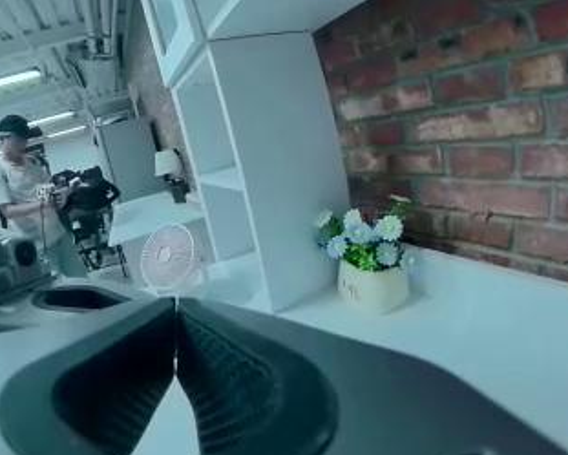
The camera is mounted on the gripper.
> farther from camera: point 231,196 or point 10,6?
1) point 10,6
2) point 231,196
1
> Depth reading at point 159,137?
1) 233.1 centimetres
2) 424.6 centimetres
1
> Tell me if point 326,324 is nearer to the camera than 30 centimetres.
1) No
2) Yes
1
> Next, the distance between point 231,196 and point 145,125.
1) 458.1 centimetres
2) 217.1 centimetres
2
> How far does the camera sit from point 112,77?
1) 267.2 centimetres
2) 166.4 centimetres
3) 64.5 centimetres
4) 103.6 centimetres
1
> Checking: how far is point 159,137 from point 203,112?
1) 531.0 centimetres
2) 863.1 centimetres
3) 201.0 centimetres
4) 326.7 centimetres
3
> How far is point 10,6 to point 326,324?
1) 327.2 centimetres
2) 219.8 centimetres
1
